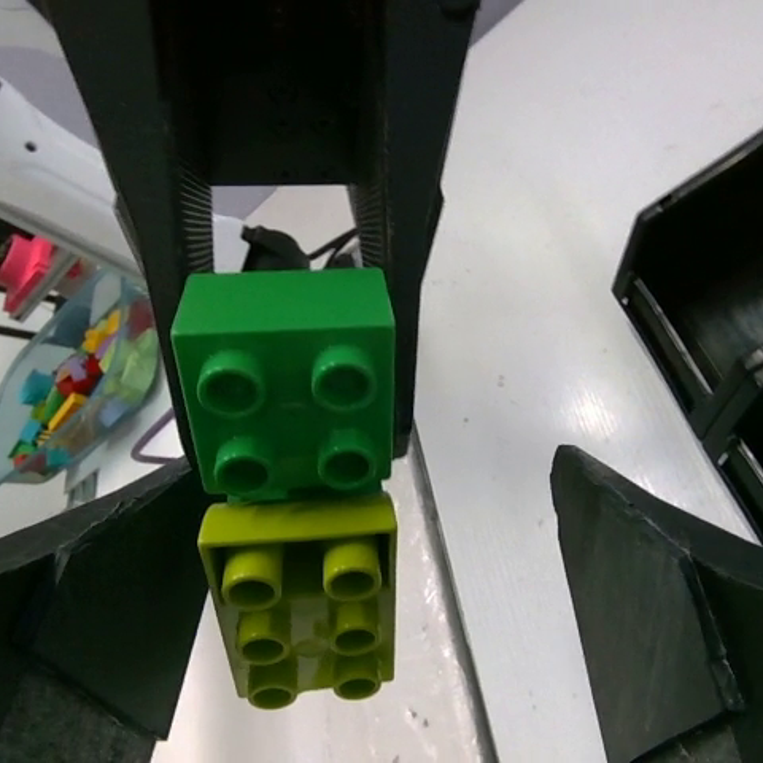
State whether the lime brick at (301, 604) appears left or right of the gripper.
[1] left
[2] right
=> 1
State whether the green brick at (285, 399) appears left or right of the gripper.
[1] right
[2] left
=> 2
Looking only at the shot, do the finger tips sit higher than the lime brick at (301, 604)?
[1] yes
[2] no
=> 1
